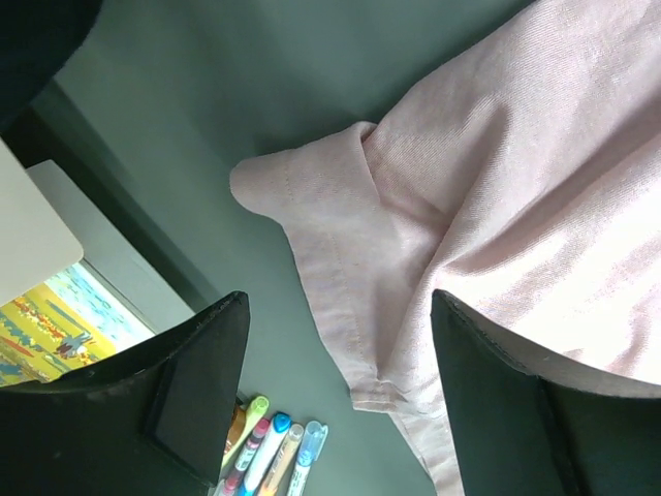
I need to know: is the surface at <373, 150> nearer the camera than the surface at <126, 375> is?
Nope

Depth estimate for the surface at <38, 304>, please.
Approximately 19.0 centimetres

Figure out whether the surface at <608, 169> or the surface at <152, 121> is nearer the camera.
The surface at <608, 169>

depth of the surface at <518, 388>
Approximately 7.5 centimetres

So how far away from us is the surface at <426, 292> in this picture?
Approximately 18.7 centimetres

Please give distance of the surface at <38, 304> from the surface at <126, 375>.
Approximately 15.5 centimetres

